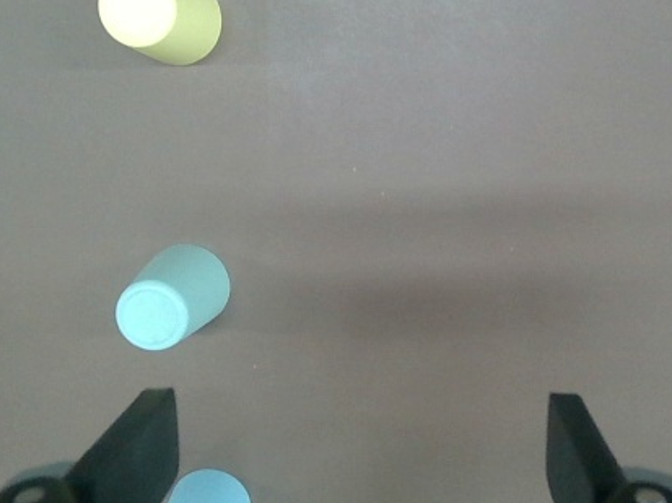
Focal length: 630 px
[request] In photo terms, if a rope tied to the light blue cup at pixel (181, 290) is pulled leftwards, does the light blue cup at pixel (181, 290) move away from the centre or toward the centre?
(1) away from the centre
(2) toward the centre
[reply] 1
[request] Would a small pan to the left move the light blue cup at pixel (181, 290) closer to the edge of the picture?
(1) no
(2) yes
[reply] 1
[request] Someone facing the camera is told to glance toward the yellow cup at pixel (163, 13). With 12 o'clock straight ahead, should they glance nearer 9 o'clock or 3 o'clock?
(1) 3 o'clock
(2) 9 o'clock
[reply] 1
